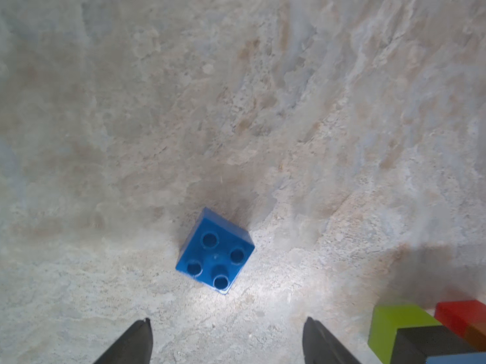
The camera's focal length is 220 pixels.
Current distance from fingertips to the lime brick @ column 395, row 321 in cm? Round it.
11 cm.

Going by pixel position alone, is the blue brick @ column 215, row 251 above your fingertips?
Yes.

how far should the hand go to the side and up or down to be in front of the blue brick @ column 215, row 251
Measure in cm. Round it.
Left 1 cm and up 2 cm.

